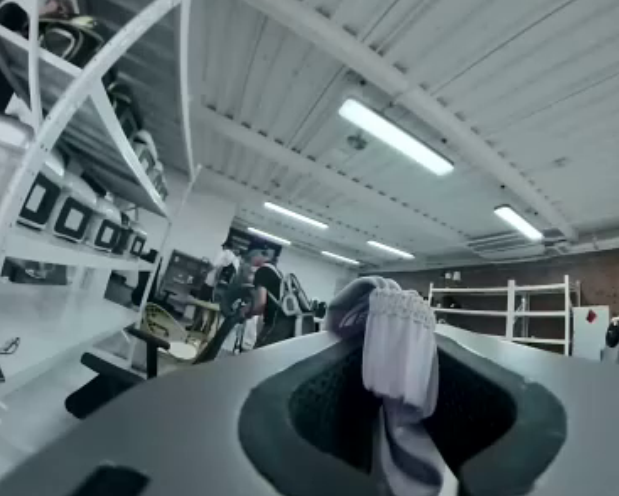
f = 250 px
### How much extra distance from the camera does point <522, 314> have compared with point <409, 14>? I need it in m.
Roughly 2.13 m

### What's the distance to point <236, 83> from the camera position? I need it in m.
Roughly 2.42 m

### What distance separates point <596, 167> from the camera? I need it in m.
Roughly 1.47 m

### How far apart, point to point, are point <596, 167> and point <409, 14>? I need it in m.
Roughly 2.52 m

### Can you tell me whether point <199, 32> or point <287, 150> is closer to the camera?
Point <199, 32>

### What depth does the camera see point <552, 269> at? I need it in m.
Roughly 3.19 m

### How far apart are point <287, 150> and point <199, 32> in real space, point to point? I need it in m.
Roughly 1.76 m

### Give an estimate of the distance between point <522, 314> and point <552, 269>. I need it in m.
Roughly 1.05 m

